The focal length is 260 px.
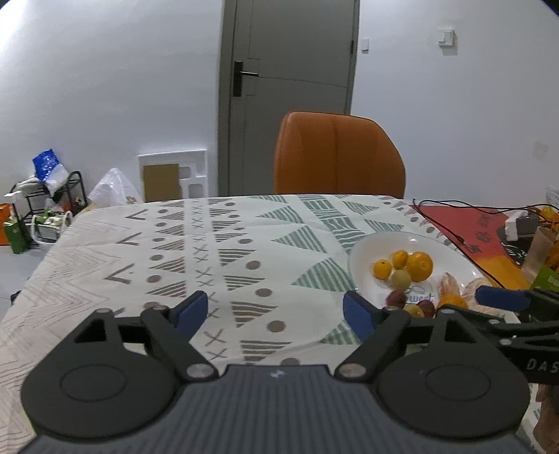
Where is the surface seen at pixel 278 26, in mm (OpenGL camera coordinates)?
(9, 1290, -1245)

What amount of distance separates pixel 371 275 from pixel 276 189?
0.424m

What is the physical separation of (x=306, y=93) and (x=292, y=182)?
1.145m

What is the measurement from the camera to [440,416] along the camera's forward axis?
3.7cm

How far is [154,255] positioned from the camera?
1.083 feet

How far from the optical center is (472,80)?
65.8 cm

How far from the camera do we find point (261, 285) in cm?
29.8

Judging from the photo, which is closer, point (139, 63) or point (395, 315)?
point (395, 315)

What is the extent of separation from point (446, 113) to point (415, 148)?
0.866 ft

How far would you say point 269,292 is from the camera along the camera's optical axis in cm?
29.1

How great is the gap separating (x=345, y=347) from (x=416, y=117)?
1.219 metres

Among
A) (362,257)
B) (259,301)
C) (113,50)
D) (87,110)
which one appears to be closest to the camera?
(259,301)

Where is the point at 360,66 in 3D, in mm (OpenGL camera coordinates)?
(556, 1111, -1409)

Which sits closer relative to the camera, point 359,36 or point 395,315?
point 395,315

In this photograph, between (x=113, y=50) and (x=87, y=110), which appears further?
(x=87, y=110)

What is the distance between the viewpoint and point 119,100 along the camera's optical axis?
4.120 ft

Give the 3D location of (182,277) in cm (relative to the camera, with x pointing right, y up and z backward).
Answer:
(-11.4, -5.3, -29.6)

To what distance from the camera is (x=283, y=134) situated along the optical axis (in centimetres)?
68.7

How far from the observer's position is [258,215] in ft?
1.456

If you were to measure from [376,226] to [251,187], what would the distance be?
1.407 meters

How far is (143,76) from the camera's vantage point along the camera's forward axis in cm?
122.6

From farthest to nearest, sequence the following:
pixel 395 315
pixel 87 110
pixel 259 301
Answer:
pixel 87 110 > pixel 259 301 > pixel 395 315

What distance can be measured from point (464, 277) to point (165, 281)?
0.398 m
